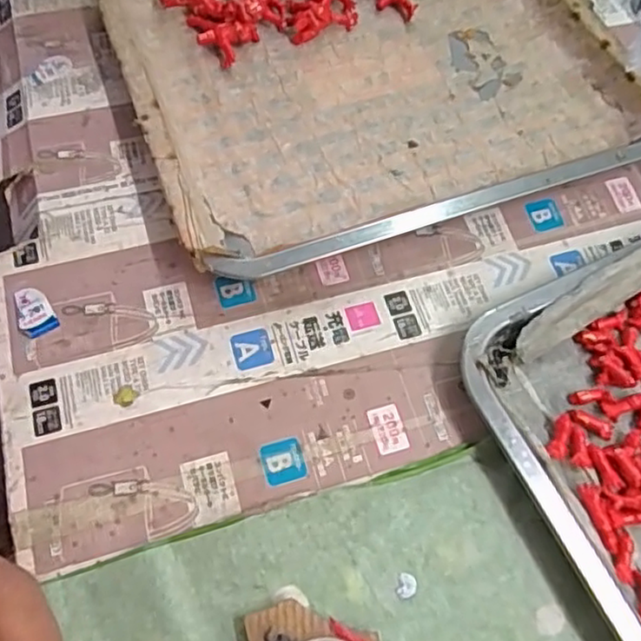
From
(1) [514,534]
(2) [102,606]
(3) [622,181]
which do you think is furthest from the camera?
(3) [622,181]

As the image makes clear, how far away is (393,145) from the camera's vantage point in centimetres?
39.9

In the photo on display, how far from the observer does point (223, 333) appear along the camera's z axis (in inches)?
13.59

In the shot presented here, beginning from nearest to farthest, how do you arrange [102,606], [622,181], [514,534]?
[102,606], [514,534], [622,181]

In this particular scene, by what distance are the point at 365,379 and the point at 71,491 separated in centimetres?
15.2

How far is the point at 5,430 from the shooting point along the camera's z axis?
0.317m

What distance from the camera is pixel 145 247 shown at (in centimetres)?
36.2

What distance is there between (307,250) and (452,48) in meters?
0.209

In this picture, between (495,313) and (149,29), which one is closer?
(495,313)

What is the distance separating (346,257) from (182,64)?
0.176 metres

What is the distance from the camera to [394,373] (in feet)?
1.138

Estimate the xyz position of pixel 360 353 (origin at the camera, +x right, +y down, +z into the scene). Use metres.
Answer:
(0.021, 0.017, 0.349)

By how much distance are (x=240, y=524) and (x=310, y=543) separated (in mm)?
34

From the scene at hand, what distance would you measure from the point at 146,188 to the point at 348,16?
7.67 inches

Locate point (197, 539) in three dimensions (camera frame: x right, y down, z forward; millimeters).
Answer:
(-56, 99, 303)

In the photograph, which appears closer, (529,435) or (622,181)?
(529,435)

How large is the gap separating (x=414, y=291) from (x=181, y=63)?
215 millimetres

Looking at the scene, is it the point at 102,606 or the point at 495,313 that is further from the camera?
the point at 495,313

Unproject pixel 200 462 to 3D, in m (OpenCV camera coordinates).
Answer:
(-0.058, 0.068, 0.320)

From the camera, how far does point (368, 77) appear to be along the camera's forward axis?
0.427 meters

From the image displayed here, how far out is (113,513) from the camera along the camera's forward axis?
0.306 meters

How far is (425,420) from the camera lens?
13.38 inches

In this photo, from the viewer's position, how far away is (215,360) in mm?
339
